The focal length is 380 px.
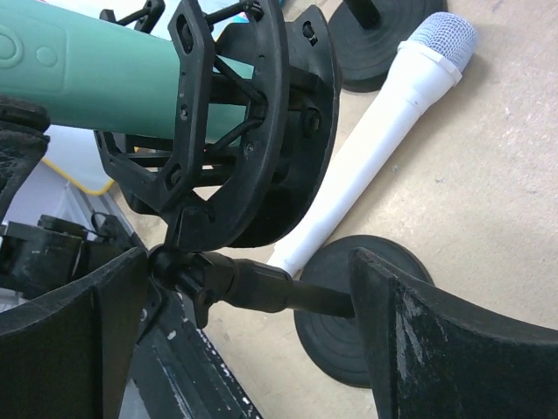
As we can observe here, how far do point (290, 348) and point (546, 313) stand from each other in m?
0.179

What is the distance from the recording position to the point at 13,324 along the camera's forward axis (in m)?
0.069

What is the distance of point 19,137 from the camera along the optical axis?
0.082m

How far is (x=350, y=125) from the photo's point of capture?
0.341 meters

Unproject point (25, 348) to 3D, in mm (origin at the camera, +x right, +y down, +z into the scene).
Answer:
(-46, 25, 65)

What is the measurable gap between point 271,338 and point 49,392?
271mm

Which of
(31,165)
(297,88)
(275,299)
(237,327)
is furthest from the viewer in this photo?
(237,327)

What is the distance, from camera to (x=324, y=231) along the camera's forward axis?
30.3 centimetres

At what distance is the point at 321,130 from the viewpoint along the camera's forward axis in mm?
119

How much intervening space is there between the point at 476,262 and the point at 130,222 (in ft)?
1.410

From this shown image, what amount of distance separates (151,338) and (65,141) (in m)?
0.299

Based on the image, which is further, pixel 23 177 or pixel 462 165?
pixel 462 165

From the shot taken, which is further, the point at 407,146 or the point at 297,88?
the point at 407,146

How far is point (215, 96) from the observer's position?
0.378 feet

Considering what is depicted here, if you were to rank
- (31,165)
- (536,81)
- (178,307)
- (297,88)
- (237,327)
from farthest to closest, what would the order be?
(178,307) > (237,327) > (536,81) > (297,88) > (31,165)

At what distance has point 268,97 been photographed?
109 mm

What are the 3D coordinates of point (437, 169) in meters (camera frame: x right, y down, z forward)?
(0.115, -0.029, 0.285)

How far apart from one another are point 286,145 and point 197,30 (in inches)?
1.69

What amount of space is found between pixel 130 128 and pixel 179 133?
0.018 meters

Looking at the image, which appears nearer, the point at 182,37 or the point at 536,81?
the point at 182,37

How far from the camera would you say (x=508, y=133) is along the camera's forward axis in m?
0.262

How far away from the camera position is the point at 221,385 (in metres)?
0.347

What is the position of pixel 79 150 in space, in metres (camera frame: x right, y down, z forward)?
(-0.280, -0.083, 0.515)
